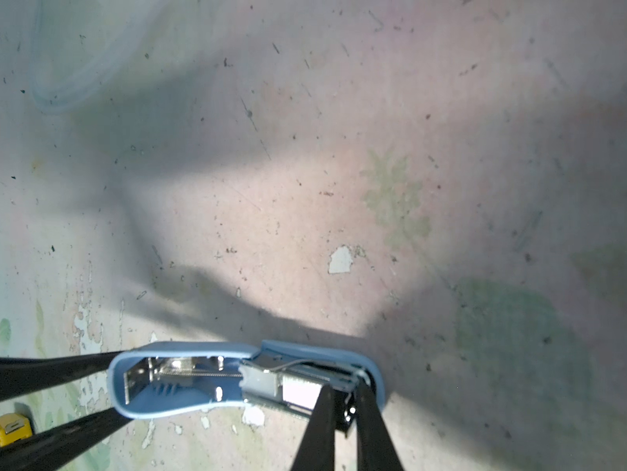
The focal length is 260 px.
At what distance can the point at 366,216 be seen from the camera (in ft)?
0.32

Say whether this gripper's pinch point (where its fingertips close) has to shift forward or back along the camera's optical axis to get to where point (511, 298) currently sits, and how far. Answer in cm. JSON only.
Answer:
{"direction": "back", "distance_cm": 1.7}

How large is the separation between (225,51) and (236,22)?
0.039 feet

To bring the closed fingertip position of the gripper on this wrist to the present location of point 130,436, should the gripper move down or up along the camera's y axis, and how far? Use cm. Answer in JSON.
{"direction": "down", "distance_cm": 8.6}

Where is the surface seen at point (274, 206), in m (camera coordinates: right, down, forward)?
(-0.016, -0.012, 0.120)

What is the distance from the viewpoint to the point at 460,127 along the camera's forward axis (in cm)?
7.9

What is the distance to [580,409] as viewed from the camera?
0.07 m

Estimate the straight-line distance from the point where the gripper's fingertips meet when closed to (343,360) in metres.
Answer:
0.01

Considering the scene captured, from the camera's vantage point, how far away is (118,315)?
7.96 inches

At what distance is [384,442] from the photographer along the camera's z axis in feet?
0.21

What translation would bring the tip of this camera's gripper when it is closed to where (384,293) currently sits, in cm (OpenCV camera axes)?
(1.7, -3.4, 0.4)

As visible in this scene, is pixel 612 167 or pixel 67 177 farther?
pixel 67 177

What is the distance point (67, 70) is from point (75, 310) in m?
0.17

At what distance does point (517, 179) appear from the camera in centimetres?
7.2

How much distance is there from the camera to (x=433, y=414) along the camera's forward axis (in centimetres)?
8.9

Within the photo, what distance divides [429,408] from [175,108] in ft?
0.58

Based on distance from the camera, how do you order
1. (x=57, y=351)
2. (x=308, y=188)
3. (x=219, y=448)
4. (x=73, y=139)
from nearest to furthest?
1. (x=308, y=188)
2. (x=219, y=448)
3. (x=73, y=139)
4. (x=57, y=351)

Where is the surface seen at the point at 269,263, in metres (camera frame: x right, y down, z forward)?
(-0.019, 0.013, 0.125)

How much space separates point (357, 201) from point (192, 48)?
0.11 meters

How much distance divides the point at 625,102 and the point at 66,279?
1.115ft

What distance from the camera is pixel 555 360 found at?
69mm

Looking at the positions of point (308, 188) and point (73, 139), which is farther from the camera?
point (73, 139)

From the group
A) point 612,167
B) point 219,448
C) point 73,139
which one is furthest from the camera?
point 73,139

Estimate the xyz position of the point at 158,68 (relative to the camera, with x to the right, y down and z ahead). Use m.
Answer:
(-0.081, -0.083, 0.155)

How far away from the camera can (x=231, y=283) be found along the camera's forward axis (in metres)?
0.14

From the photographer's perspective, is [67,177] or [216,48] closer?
[216,48]

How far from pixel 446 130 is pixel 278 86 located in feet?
0.23
